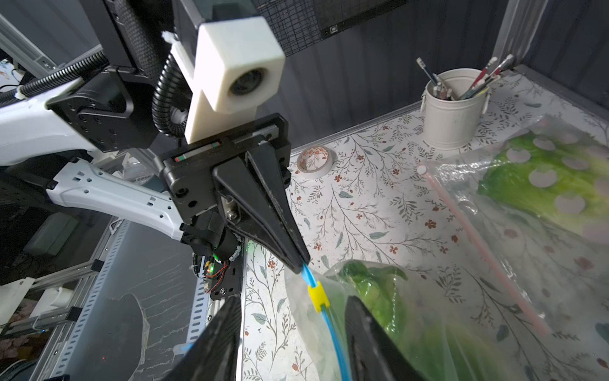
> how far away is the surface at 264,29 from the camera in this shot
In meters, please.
That's 0.086m.
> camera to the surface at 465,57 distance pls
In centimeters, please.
Depth: 53.4cm.
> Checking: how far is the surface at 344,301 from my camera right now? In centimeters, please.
It's about 13.5cm away.
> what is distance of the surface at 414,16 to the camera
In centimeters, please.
That's 45.9cm.
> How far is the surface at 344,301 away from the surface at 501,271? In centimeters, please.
Around 32.2cm, point to point.
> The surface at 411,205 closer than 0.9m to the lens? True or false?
true
